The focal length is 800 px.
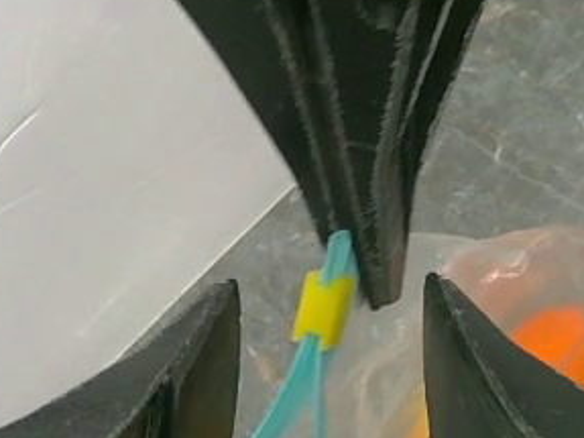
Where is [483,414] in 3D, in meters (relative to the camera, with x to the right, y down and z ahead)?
(0.021, 0.021, 0.087)

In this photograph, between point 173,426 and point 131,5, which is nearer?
point 173,426

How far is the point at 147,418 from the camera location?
0.087 meters

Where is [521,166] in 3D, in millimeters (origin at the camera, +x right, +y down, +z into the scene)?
(138, -32, 469)

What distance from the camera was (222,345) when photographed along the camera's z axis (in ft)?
0.411

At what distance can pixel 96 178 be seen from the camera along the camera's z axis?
0.588 m

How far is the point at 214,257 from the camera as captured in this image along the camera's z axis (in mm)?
672

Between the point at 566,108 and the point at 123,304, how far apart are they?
0.396 metres

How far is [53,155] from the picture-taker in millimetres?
564

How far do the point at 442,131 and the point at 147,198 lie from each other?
0.234 m

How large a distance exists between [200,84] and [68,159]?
10.7 centimetres

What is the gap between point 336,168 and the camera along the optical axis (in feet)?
0.493

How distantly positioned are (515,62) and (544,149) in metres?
0.072

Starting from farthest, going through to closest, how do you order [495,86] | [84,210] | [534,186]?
1. [84,210]
2. [495,86]
3. [534,186]

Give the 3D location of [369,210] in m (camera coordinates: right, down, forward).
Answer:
(0.015, -0.002, 0.155)

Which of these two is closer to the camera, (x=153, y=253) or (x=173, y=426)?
(x=173, y=426)

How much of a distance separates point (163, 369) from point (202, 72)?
1.568 feet

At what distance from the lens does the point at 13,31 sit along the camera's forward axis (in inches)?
19.50

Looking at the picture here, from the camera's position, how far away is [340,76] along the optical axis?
13.4cm

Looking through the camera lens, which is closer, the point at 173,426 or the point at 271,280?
the point at 173,426

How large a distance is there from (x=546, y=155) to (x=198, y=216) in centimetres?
29.1

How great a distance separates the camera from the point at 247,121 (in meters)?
0.601

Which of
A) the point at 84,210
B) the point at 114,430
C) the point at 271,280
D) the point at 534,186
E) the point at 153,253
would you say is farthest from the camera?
the point at 153,253
